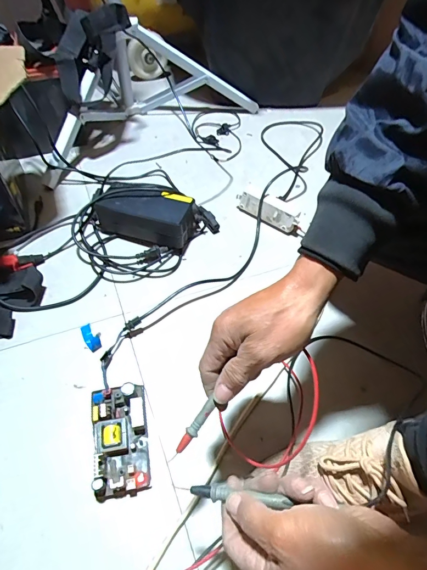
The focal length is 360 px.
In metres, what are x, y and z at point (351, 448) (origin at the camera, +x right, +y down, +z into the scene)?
(0.150, 0.177, 0.389)

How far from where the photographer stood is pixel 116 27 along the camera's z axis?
25.65 inches

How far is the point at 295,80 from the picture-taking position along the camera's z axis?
2.933 ft

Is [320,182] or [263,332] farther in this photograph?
[320,182]

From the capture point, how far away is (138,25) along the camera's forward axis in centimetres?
73.5

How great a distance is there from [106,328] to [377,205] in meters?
0.42

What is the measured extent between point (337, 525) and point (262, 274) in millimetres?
441

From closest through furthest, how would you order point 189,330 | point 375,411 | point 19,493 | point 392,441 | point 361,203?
1. point 361,203
2. point 392,441
3. point 19,493
4. point 375,411
5. point 189,330

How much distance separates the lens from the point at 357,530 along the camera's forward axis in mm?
232

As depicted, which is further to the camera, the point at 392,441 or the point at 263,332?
the point at 392,441

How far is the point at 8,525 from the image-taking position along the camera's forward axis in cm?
40.6

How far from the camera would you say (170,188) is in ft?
2.44

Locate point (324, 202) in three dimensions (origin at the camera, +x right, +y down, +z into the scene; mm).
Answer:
(97, -72, 315)

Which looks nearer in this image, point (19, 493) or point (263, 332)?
point (263, 332)

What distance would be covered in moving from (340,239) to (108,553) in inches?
16.32

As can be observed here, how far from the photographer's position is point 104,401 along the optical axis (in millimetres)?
471

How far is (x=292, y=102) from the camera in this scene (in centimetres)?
93.1

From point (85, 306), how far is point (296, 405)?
35.2cm

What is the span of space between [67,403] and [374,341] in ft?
1.55

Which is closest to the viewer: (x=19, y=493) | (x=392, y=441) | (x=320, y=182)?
(x=392, y=441)

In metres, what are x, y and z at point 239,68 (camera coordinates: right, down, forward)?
(0.060, -0.511, 0.847)

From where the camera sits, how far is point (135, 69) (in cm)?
98.1

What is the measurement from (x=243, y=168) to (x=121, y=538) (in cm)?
70.5
